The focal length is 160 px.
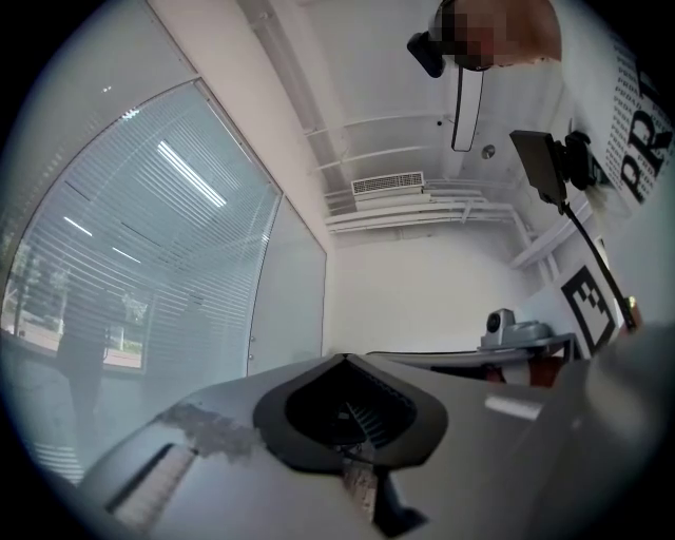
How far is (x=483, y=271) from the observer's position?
73.54 inches

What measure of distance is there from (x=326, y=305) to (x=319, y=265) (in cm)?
51.8

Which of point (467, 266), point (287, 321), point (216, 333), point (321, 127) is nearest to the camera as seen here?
point (216, 333)

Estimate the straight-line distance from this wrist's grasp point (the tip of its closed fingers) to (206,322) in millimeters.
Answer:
803

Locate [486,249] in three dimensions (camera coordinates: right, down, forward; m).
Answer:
(2.296, -0.347, 1.977)

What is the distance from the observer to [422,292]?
77.57 inches

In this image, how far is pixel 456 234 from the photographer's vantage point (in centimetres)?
218.8

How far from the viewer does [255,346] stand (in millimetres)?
850

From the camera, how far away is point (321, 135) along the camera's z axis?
1.681 m

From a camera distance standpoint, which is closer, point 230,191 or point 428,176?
point 230,191

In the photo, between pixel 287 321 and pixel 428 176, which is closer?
pixel 287 321

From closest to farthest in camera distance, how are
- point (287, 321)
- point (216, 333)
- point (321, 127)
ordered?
point (216, 333) → point (287, 321) → point (321, 127)

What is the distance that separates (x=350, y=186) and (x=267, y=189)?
159.6 centimetres

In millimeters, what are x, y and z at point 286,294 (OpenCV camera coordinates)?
(-438, 189, 1238)

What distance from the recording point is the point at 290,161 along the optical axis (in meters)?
1.380

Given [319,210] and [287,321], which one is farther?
[319,210]

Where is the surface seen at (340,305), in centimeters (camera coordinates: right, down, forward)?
(-0.8, 45.9, 211.8)

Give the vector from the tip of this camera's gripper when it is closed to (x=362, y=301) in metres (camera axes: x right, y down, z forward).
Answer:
(0.279, 0.343, 1.973)

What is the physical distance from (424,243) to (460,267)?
0.638 m

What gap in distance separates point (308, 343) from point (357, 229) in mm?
1621

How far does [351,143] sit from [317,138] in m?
0.448

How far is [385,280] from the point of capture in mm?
2136

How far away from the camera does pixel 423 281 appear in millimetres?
2026

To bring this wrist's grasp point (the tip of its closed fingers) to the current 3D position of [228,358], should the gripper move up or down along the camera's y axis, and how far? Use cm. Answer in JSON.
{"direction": "down", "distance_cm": 39.1}

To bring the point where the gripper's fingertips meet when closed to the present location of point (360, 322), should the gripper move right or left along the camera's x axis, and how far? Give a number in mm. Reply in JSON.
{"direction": "right", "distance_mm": 241}

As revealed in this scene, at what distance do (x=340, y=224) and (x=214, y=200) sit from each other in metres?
1.707

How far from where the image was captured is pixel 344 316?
2046mm
